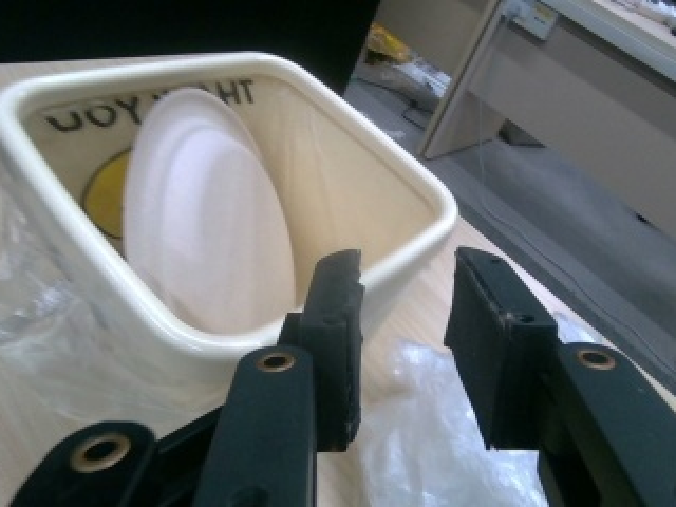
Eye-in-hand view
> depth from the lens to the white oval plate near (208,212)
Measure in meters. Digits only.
0.20
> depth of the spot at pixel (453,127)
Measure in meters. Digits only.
1.66
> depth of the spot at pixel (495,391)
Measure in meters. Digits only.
0.08
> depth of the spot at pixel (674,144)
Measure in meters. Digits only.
1.18
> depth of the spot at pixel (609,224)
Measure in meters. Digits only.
1.79
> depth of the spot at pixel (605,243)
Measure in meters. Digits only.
1.68
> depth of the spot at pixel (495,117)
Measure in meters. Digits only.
1.82
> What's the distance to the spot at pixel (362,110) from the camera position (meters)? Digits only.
1.83
